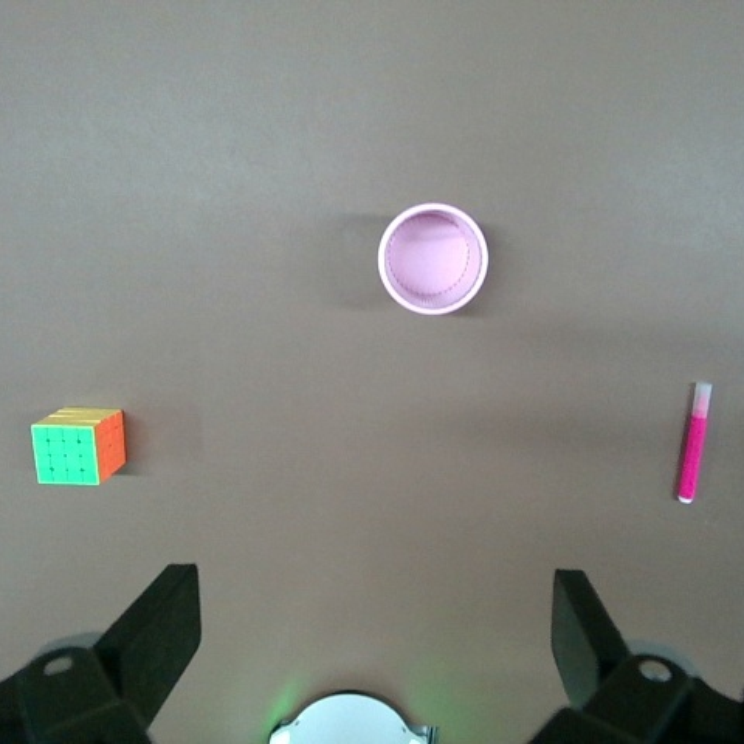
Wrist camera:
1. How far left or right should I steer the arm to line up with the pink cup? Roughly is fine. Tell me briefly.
Looks like 3 centimeters to the right.
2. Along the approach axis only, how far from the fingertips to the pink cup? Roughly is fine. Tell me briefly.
About 42 centimeters.
